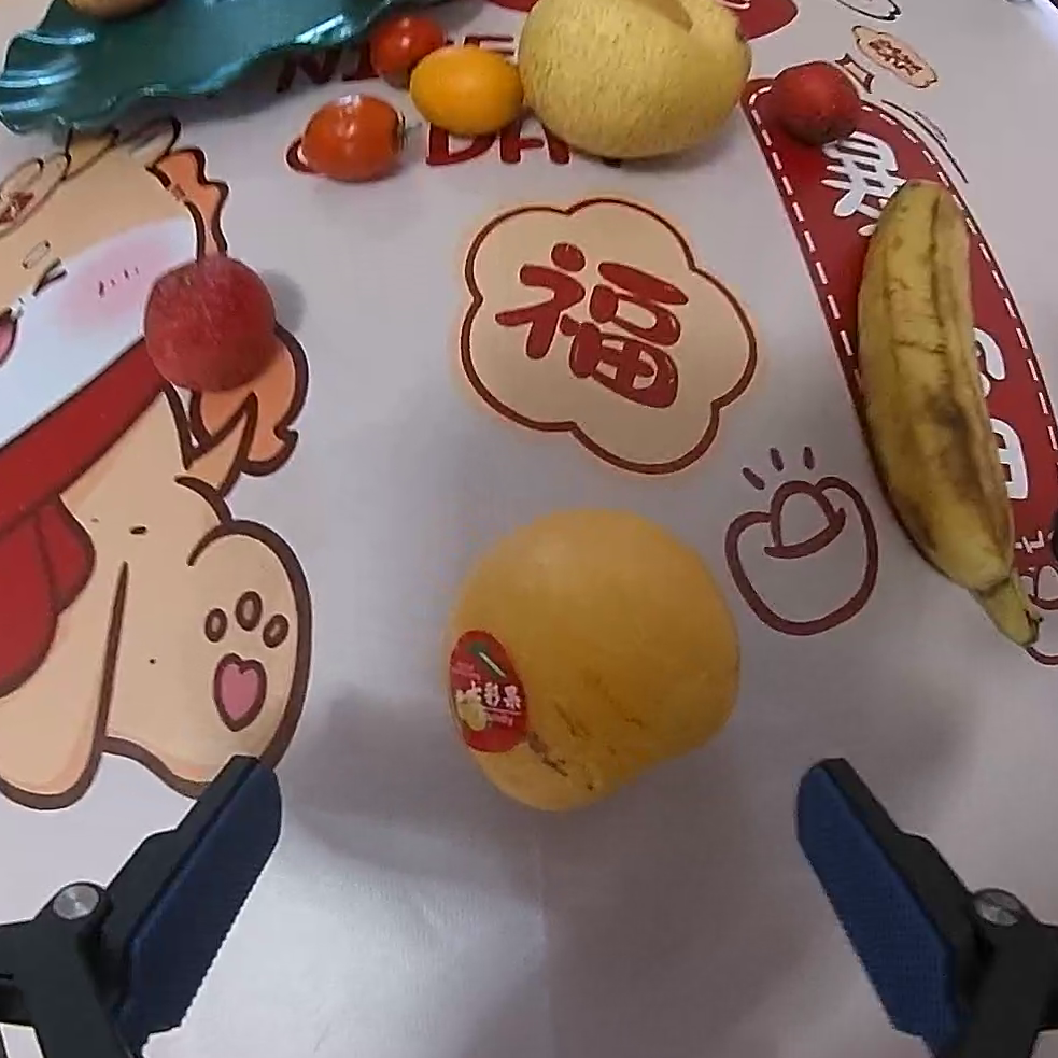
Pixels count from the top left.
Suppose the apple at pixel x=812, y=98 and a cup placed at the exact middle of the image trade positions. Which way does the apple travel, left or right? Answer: Left
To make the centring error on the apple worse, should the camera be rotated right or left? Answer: Left
